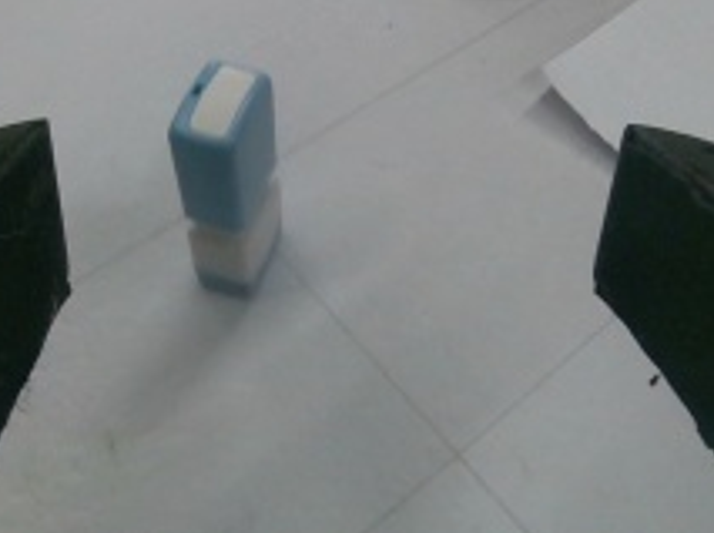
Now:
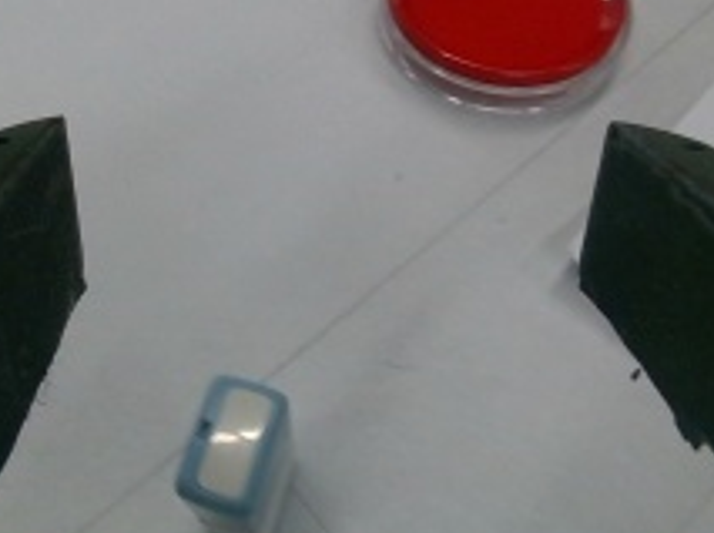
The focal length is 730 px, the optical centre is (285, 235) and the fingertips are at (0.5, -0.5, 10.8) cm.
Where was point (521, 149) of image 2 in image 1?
[506, 8]
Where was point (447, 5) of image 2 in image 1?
out of view
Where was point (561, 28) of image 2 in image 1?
out of view
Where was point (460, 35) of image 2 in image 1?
out of view
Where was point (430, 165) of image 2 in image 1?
[421, 17]
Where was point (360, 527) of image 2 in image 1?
[340, 289]
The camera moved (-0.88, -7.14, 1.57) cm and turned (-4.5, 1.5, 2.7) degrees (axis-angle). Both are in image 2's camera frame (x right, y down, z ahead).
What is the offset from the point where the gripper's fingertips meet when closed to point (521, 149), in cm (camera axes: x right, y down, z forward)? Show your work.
Match in image 1: (506, 8)
Lens distortion: small
Corrected for the turn = (506, 8) rotated by (4.5, -1.5, -2.7) degrees = (479, -65)
Disparity in y = -65 - 149 = -214 px
Pixels from centre = -65 - 235 = -300 px
Depth = (focal length * move down - pixels from centre * move ahead) / disparity = (730 * (-7.14) - (-300) * 1.57) / (-214) = (-5212.2 - (-471)) / (-214) = -4741.2 / (-214) = 22.2 cm
Right of the camera = (x - centre x) * depth / focal length = (521 - 285) * 22.2 / 730 = 7.2 cm
Down from the camera = (y - centre y) * depth / focal length = (149 - 235) * 22.2 / 730 = -2.6 cm
Offset = (right, down, depth) - fingertips = (7.2, -2.6, 22.2) - (0.5, -0.5, 10.8) = (6.7, -2.1, 11.4) cm
Between the fingers? no
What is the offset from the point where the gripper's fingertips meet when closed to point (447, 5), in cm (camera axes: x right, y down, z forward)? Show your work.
Match in image 1: out of view, so can't triangulate
Depth ~ 23.1 cm
Right of the camera = (x - centre x) * depth / focal length = (447 - 285) * 23.1 / 730 = 5.1 cm
Down from the camera = (y - centre y) * depth / focal length = (5 - 235) * 23.1 / 730 = -7.3 cm
Offset = (right, down, depth) - fingertips = (5.1, -7.3, 23.1) - (0.5, -0.5, 10.8) = (4.6, -6.8, 12.3) cm
Between the fingers? no
